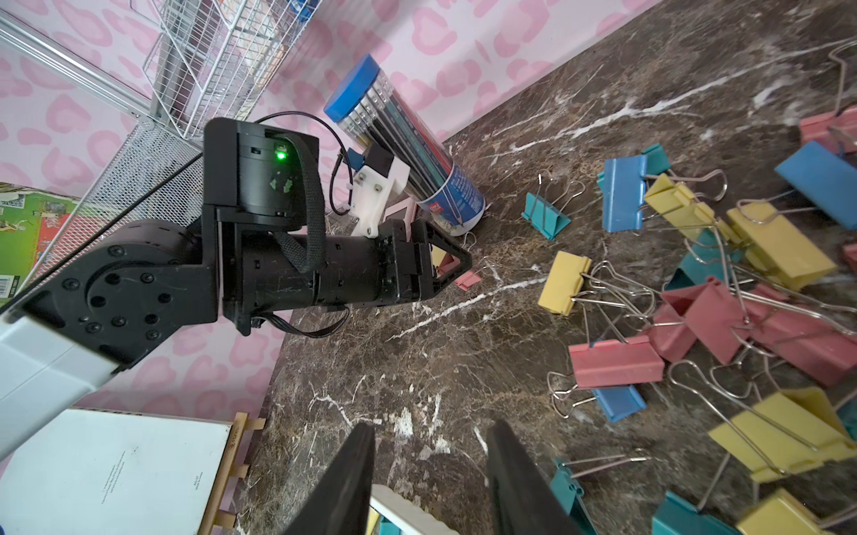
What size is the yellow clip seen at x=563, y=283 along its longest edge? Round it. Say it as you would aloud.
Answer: Two inches.
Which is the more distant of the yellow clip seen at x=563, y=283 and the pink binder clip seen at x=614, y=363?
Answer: The yellow clip.
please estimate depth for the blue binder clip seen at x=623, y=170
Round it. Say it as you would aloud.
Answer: Nine inches.
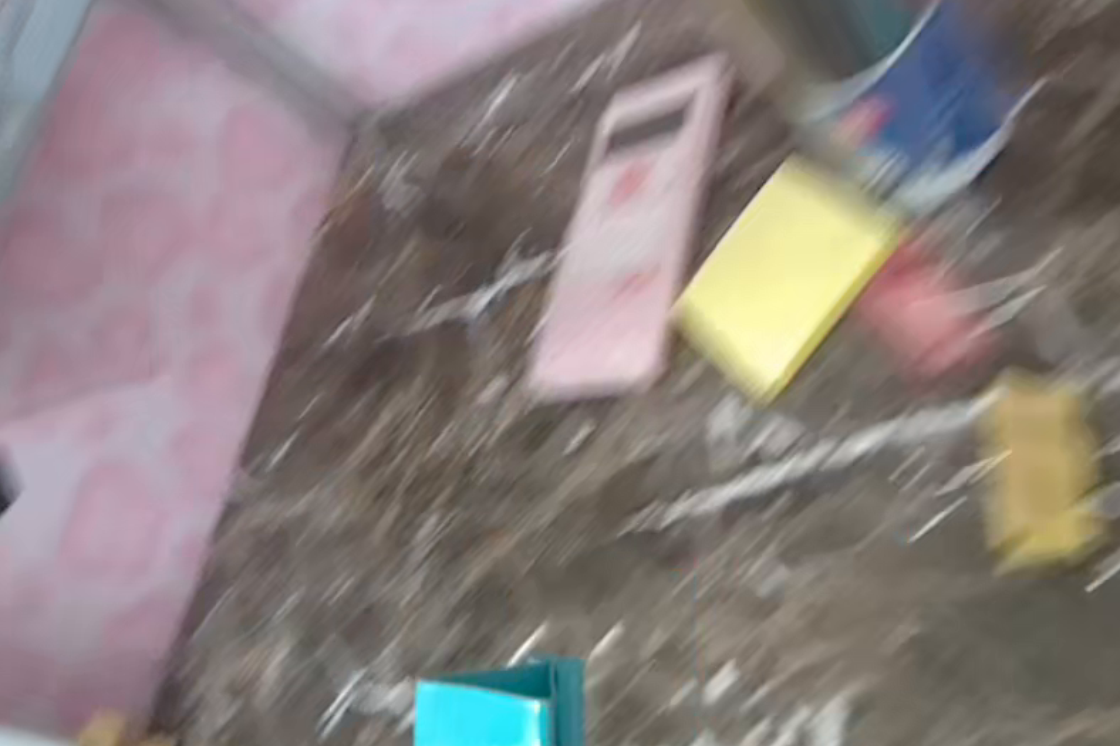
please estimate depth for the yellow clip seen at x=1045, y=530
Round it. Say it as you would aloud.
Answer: Eleven inches.
